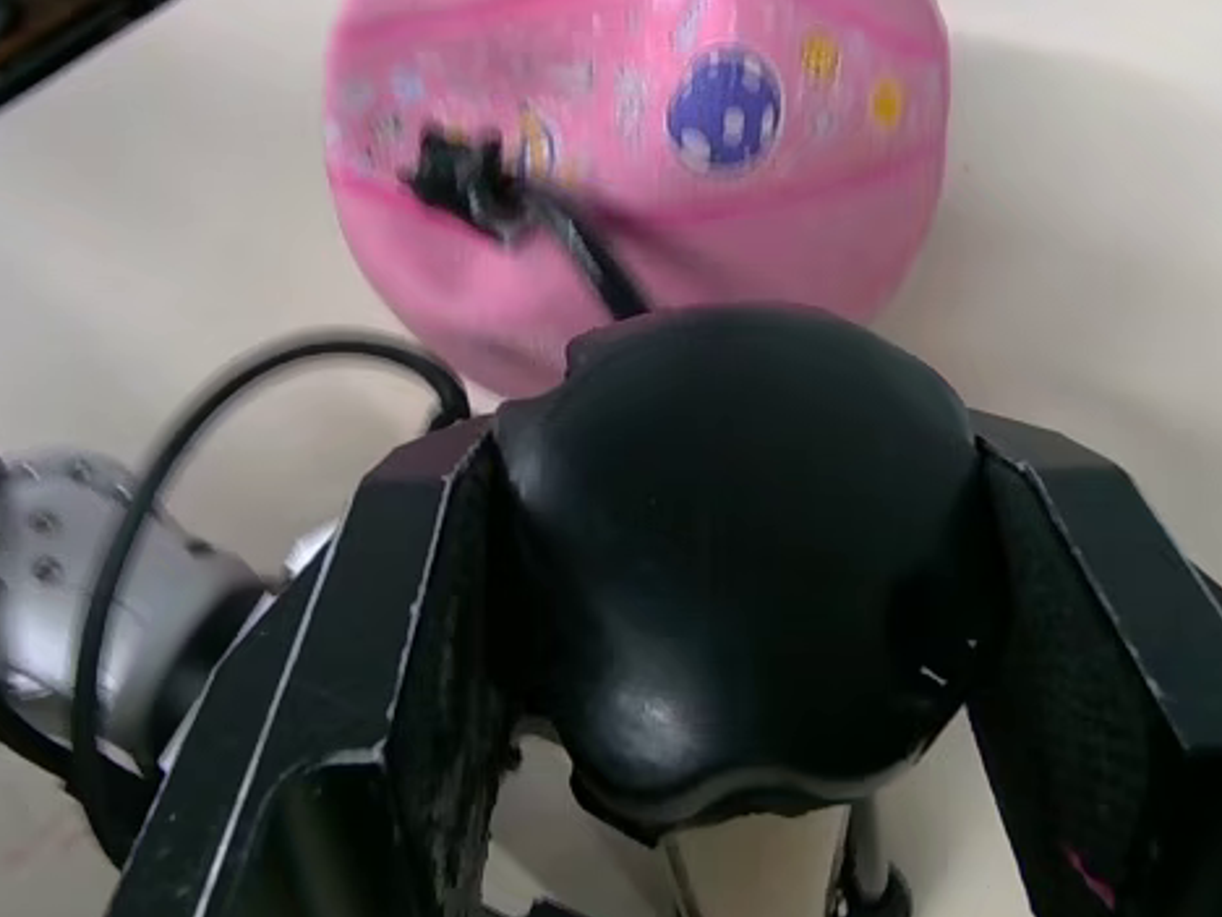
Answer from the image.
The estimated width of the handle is 3.5 centimetres.
